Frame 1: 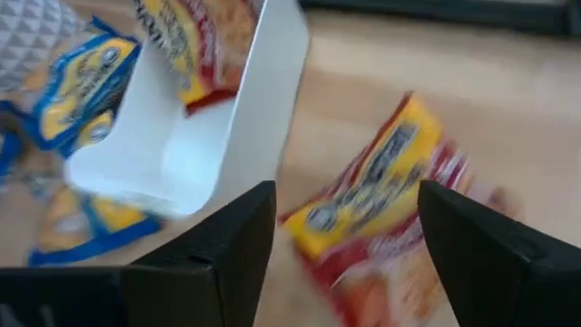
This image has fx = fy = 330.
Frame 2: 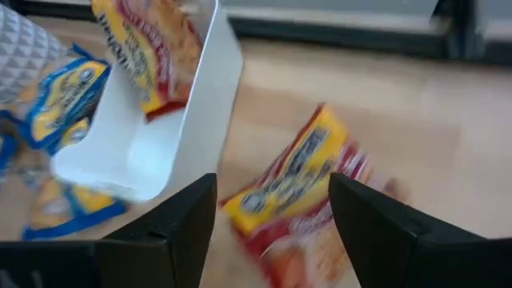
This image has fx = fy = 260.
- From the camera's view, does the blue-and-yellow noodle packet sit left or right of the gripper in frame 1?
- Left.
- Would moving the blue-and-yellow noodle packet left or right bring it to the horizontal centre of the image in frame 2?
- Right.
